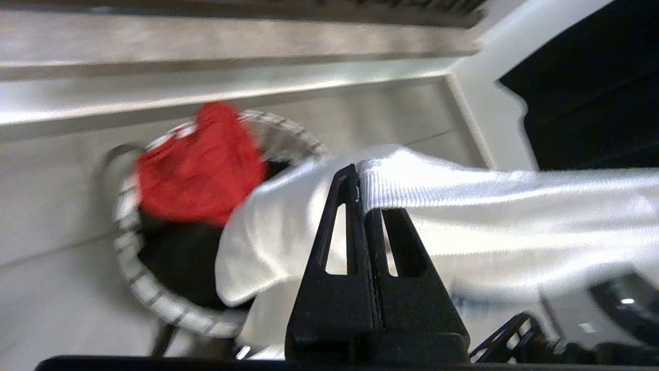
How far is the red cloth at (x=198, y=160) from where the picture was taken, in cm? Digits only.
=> 50.2
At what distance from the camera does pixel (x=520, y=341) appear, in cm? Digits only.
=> 59.9
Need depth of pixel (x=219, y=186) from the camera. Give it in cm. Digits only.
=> 50.2
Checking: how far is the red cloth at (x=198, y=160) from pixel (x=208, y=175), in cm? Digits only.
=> 2.8
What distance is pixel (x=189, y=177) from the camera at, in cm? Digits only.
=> 49.3
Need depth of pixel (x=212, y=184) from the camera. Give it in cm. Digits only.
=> 49.9
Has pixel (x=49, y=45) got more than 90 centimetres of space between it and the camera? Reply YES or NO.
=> NO
